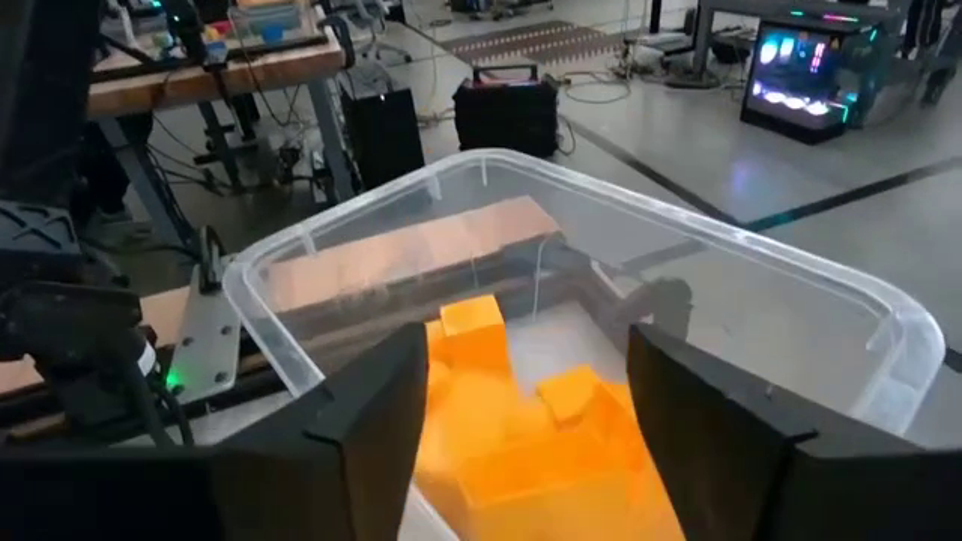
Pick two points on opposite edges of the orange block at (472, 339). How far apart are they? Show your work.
True size ≈ 3.7 cm
Edges: (446, 344), (505, 334)
Apparent size = √((505 − 446)² + (344 − 334)²) = 60 px
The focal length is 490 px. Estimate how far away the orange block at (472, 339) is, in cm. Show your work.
Depth = focal length × true size ÷ apparent size = 490 × 3.7 ÷ 60 = 30.2 cm
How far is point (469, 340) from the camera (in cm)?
29.8
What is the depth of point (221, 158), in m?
2.389
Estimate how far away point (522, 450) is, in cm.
22.7
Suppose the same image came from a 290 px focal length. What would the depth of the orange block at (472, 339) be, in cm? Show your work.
Depth = focal length × true size ÷ apparent size = 290 × 3.7 ÷ 60 = 17.9 cm
